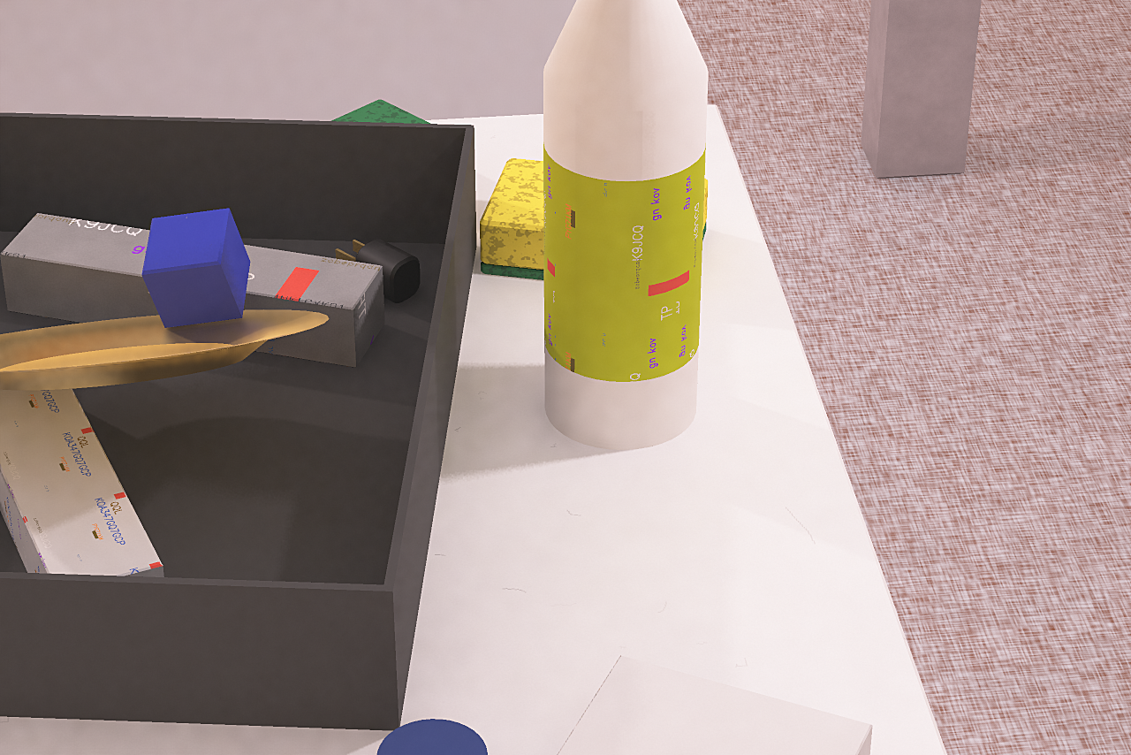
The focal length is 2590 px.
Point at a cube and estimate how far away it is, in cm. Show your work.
Pixel: (196, 268)
Endpoints: (188, 213), (202, 322)
Span in pixels = sqrt((202 - 188)^2 + (322 - 213)^2) = 110 px
True span ≈ 5.4 cm
Depth = focal length * true span / span in pixels = 2590 * 5.4 / 110 = 127.1 cm
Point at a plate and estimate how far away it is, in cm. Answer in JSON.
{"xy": [137, 345], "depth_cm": 125.8}
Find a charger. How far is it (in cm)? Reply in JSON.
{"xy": [393, 265], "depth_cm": 135.8}
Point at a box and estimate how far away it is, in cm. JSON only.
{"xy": [114, 287], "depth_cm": 133.6}
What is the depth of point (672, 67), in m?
1.166
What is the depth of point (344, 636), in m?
1.068
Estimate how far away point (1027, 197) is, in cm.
289.0
